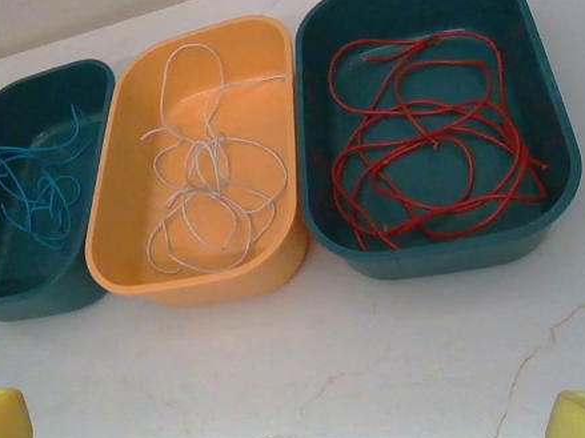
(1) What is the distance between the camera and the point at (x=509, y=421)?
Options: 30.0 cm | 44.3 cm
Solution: 30.0 cm
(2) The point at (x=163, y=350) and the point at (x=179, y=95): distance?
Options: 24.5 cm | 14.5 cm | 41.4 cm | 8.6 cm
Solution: 24.5 cm
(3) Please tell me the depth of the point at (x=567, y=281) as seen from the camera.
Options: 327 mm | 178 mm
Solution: 327 mm
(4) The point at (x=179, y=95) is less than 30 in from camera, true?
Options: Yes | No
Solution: Yes
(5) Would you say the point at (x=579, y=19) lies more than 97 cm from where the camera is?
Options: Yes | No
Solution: No
